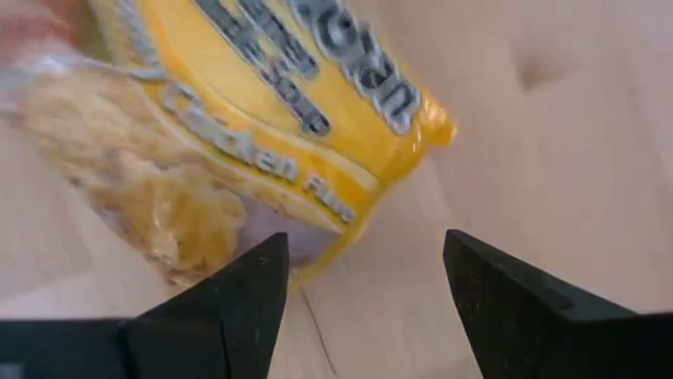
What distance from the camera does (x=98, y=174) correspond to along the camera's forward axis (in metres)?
0.109

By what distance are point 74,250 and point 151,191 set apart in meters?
0.058

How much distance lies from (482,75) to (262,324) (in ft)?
0.423

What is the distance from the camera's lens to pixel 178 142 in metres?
0.108

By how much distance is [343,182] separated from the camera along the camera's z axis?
0.111 m

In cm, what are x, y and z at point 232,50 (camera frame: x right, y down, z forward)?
(-3.3, -4.4, 10.9)

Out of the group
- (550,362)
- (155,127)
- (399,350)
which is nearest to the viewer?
(550,362)

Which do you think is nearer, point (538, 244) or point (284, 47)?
point (284, 47)

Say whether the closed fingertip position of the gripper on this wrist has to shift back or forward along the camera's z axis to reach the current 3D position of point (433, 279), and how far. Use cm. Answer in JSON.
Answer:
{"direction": "forward", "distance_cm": 3.3}

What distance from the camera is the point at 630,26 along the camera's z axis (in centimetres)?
14.7

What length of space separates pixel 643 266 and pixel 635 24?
0.341ft

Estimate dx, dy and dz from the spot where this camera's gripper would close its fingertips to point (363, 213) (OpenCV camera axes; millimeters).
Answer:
(-2, -11, 6)

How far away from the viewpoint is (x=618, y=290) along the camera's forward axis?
0.146 metres

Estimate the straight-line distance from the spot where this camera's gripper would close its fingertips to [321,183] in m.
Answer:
0.026

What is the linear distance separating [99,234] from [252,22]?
0.332ft

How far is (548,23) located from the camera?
0.145 metres

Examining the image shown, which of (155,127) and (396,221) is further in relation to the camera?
(396,221)

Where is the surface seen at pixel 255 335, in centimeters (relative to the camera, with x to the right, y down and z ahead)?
(-1.6, 2.9, 6.9)

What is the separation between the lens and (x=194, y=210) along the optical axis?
0.108 meters

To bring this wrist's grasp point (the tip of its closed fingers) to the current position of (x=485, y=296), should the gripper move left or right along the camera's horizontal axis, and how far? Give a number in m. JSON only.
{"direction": "right", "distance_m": 0.025}

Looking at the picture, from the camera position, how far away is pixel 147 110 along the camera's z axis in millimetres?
108

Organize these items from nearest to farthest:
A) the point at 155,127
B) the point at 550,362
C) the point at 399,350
the point at 550,362 → the point at 155,127 → the point at 399,350

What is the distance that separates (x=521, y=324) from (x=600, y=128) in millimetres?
120

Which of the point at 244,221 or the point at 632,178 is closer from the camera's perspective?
the point at 244,221

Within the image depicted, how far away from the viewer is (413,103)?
0.377ft

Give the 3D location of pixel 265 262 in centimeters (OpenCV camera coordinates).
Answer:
(-1.7, 1.7, 8.0)

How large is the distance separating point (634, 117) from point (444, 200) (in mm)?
91
